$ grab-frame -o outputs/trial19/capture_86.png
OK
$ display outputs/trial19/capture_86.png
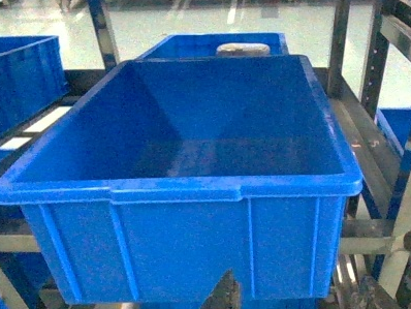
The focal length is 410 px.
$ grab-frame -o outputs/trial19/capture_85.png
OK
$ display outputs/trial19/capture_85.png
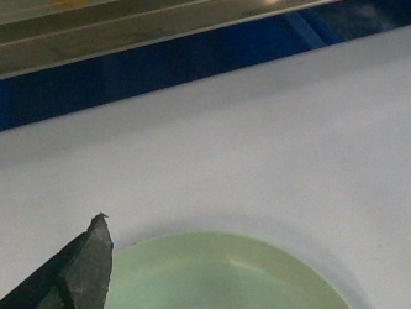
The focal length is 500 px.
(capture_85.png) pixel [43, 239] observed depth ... 30.4 centimeters
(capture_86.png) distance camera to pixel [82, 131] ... 58.3 centimeters
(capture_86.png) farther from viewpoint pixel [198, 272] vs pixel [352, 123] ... Pixel [352, 123]
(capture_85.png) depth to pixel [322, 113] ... 34.9 centimeters
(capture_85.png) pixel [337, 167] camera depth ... 32.3 centimeters
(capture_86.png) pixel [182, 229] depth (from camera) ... 40.7 centimeters
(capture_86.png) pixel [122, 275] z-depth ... 44.8 centimeters
